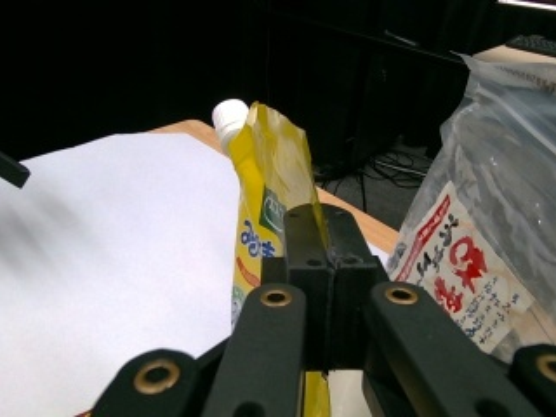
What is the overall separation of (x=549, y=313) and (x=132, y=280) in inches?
15.04

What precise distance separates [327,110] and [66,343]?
1.518 meters

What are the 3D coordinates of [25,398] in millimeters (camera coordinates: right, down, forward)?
(-206, 155, 308)

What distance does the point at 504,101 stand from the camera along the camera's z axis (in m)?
0.189

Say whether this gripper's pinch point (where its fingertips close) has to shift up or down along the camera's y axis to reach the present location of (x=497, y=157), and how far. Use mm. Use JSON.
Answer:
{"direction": "up", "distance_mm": 32}

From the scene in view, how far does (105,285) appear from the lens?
408mm

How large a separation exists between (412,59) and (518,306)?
105.9 cm

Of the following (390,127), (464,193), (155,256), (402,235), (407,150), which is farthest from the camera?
(407,150)

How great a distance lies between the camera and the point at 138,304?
39.1cm

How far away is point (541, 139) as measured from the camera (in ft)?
0.525

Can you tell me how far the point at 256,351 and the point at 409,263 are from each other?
0.737ft

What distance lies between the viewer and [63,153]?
24.27 inches

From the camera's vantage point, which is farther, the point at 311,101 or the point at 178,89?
the point at 311,101

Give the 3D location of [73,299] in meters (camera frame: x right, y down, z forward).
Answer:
(-0.210, 0.094, 0.390)

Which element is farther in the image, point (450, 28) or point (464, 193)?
point (450, 28)

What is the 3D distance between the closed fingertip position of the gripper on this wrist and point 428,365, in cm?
6.2

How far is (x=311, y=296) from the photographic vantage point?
79 millimetres

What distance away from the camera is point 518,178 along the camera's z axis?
16.9 centimetres

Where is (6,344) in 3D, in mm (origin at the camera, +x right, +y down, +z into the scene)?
(-247, 124, 344)

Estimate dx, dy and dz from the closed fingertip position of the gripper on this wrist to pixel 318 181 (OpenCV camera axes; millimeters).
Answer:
(193, -140, 1758)

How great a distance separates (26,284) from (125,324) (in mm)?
125

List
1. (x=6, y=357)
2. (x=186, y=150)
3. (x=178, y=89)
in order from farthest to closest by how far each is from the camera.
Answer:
(x=178, y=89)
(x=186, y=150)
(x=6, y=357)

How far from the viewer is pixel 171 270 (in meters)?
0.434

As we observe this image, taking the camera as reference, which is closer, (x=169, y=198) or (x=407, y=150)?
(x=169, y=198)

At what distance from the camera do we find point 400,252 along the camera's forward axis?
0.905ft

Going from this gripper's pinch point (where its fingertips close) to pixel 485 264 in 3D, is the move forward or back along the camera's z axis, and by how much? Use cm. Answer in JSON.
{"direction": "forward", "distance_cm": 7.0}

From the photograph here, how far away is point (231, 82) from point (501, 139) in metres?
1.563
